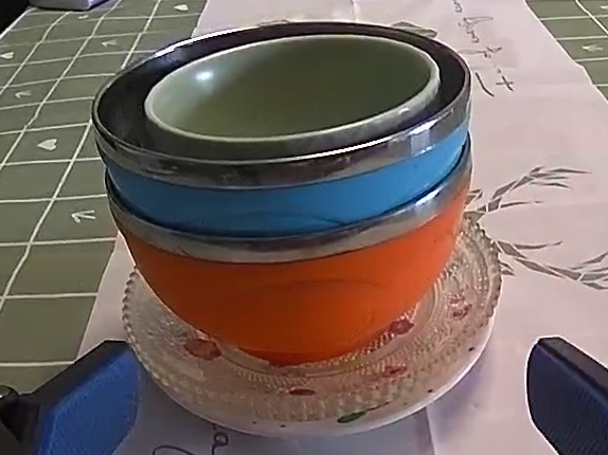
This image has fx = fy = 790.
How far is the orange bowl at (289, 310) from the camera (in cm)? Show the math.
True size: about 10.0 cm
Opposite edges: (152, 286), (451, 249)
Apparent size = sqrt((451 - 152)^2 + (286 - 249)^2) = 301 px
Distance = focal length * true size / apparent size = 790 * 10.0 / 301 = 26.2 cm
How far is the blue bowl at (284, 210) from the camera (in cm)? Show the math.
True size: about 10.1 cm
Opposite edges: (129, 206), (451, 171)
Apparent size = sqrt((451 - 129)^2 + (206 - 171)^2) = 324 px
Distance = focal length * true size / apparent size = 790 * 10.1 / 324 = 24.6 cm
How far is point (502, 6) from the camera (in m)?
0.70
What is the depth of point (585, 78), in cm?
54.5
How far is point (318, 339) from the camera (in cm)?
25.9
